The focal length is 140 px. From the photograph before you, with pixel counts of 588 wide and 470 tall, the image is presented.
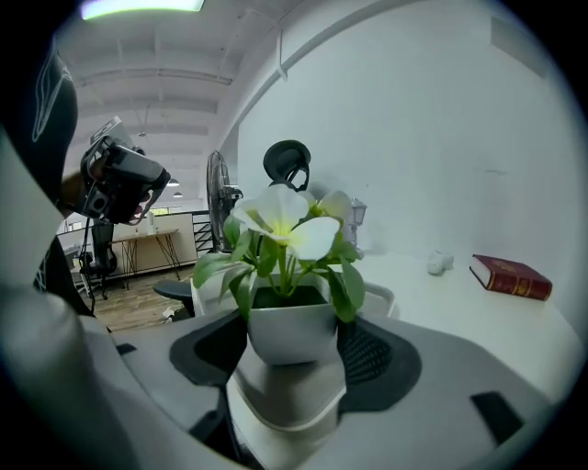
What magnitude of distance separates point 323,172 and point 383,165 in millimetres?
294

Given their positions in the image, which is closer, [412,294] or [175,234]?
[412,294]

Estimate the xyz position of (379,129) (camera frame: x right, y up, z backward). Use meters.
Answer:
(0.333, 0.417, -0.407)

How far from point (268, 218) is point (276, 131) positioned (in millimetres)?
1155

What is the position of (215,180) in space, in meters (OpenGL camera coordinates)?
(-0.634, 0.458, -0.985)

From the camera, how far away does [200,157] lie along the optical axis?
3.60 metres

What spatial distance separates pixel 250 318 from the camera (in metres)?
0.09

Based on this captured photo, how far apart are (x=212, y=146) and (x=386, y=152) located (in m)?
3.57

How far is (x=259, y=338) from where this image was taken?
0.292 ft

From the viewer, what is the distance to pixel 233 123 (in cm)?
151.4

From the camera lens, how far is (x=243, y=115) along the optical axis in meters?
1.35

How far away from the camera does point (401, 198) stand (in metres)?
0.41

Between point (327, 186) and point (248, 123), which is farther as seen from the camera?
point (248, 123)

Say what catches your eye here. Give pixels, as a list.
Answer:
- potted flower (291, 331)

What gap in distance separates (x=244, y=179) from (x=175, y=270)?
7.167 feet

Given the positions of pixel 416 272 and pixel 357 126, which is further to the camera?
pixel 357 126

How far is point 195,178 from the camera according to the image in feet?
12.63

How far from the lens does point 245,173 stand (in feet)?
4.73
